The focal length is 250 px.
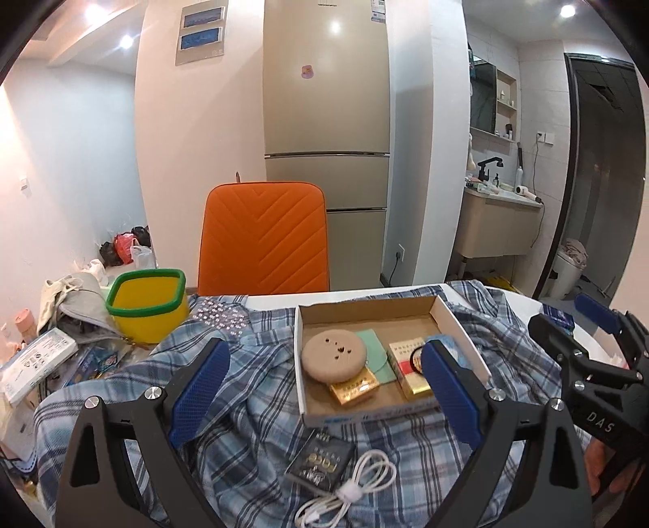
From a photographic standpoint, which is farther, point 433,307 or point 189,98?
point 189,98

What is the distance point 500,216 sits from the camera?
1214mm

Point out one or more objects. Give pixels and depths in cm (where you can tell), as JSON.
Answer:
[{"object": "white cable", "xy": [348, 485]}, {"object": "orange chair", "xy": [264, 240], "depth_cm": 63.6}, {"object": "open cardboard box", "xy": [444, 310], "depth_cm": 36.7}, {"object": "black packet", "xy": [320, 457], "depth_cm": 19.0}, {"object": "blue plaid shirt", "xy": [252, 410], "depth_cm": 24.8}, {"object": "round tan cushion", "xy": [334, 356], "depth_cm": 29.1}]

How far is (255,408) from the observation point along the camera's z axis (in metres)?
0.250

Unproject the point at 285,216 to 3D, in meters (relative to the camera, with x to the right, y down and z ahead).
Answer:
(-0.096, -0.137, 0.612)

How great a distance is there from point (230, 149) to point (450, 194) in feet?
4.107

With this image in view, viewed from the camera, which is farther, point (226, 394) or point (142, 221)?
point (142, 221)

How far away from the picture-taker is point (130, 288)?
33.4 centimetres

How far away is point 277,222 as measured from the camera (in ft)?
2.028

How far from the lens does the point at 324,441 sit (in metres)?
0.208

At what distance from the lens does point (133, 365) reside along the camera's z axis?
0.188m

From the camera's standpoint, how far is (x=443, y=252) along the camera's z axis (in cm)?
130.4

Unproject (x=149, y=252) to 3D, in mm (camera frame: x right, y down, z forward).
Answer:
(-1600, -169, 1886)

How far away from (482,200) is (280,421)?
4.664 ft

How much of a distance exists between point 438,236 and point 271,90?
108.7 cm

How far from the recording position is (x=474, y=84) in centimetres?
112.6

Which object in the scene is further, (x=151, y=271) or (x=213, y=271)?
(x=213, y=271)

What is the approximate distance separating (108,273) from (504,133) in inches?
153.71
